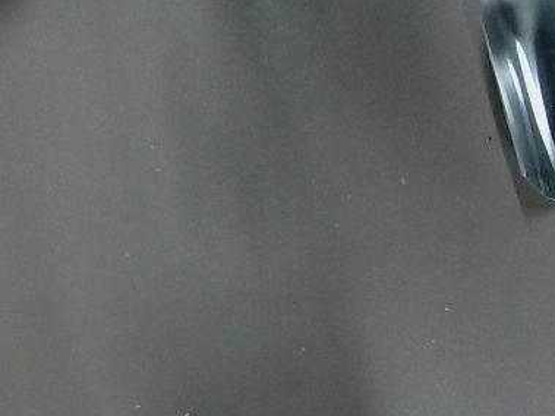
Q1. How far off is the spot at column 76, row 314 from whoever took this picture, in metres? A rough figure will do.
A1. That's 0.35 m.

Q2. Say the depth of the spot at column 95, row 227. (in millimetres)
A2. Estimated at 345 mm.

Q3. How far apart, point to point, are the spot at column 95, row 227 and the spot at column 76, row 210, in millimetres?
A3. I get 13 mm.

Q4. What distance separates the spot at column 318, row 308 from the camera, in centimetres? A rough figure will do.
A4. It's 32 cm away.

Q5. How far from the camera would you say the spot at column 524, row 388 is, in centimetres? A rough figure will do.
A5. Looks like 30 cm.

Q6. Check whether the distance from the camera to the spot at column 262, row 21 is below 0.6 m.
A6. yep

